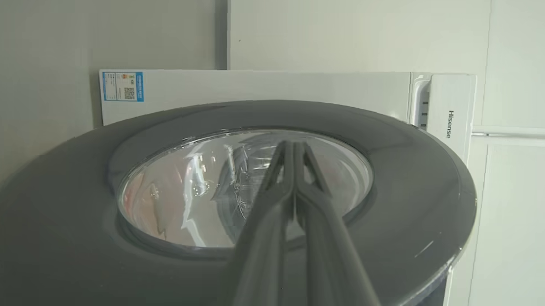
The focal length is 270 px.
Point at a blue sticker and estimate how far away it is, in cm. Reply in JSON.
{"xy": [123, 85], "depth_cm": 59.6}
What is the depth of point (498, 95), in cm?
93.0
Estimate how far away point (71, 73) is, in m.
0.542
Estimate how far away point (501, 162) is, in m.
0.942
